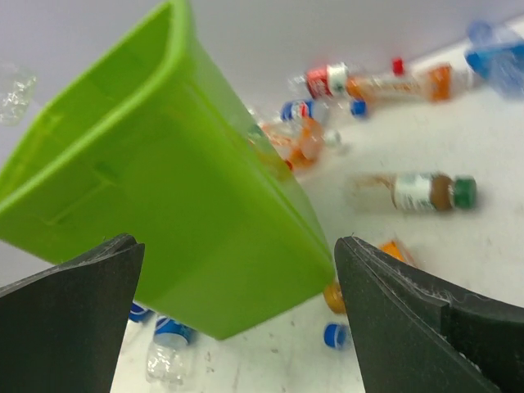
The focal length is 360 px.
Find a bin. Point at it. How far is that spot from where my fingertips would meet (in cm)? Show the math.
Where the fingertips would meet: pixel (236, 239), depth ~ 14.9 cm
Bin: pixel (143, 160), depth ~ 30.5 cm
Ahead = object depth - fingertip depth = 30.5 - 14.9 = 15.6 cm
Right of the fingertips ~ -8.3 cm
Down from the fingertips ~ -4.9 cm
Distance = sqrt(ahead**2 + right**2 + down**2) = sqrt(15.6**2 + (-8.3)**2 + (-4.9)**2) = 18.3 cm
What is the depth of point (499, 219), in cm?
42.9
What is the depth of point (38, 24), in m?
0.787
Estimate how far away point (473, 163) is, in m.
0.493
